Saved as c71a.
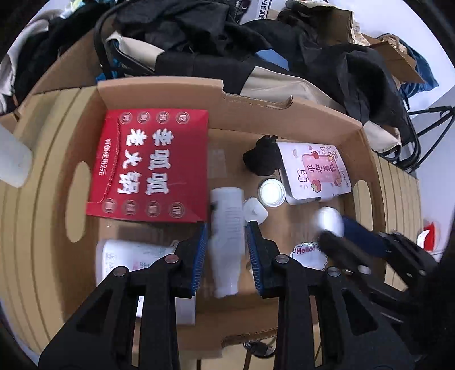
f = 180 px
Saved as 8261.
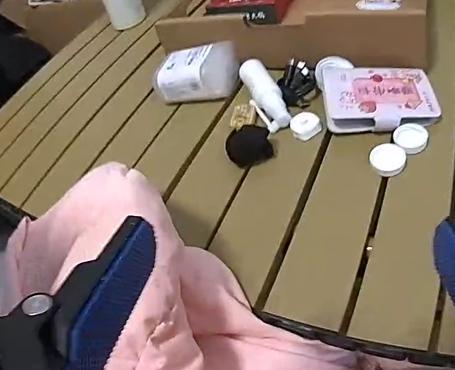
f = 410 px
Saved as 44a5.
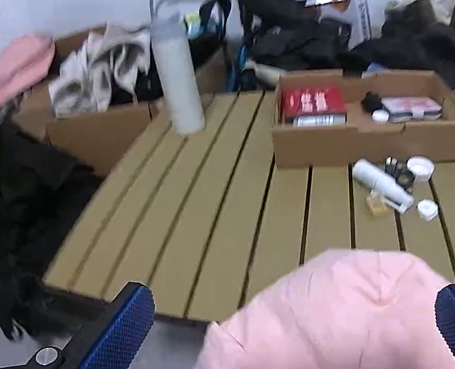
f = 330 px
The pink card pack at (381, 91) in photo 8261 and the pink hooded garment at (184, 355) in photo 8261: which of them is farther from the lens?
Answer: The pink card pack.
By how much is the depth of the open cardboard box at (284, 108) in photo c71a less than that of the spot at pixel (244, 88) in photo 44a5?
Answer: 68.0 centimetres.
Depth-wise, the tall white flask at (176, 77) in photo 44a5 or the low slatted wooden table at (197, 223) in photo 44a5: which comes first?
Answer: The low slatted wooden table.
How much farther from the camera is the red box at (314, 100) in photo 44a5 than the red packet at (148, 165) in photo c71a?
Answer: 43.8 centimetres.
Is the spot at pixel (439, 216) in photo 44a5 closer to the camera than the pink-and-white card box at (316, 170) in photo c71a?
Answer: No.
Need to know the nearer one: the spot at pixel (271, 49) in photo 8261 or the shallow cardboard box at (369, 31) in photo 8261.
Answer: The shallow cardboard box at (369, 31) in photo 8261.
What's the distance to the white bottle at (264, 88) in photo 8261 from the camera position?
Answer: 39.2 centimetres.
